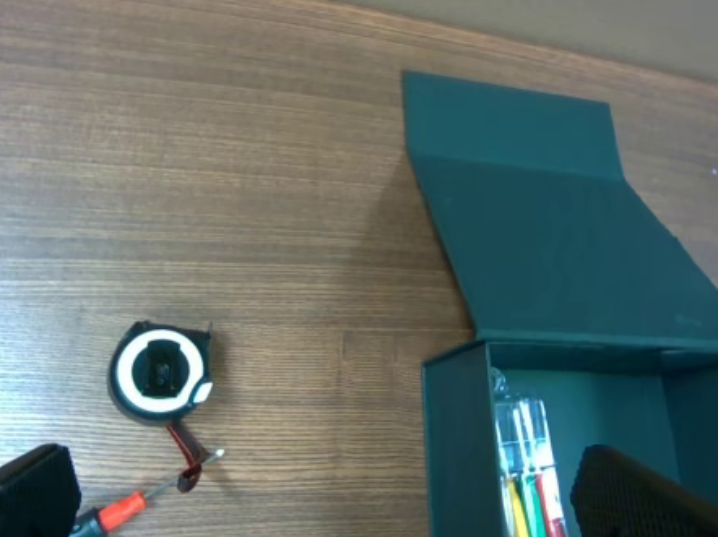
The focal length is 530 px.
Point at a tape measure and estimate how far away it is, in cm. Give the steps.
Position in the image: (160, 380)
Opposite edges: (111, 366), (212, 383)
Size in pixels = √((212 − 111)² + (383 − 366)²) = 102 px
True size ≈ 5.4 cm
Distance = focal length × true size ÷ size in pixels = 530 × 5.4 ÷ 102 = 28.1 cm
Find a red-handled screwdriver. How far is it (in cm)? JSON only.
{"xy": [98, 519], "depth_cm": 27.6}
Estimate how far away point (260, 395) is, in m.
0.330
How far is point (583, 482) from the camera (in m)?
0.093
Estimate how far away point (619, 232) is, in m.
0.394
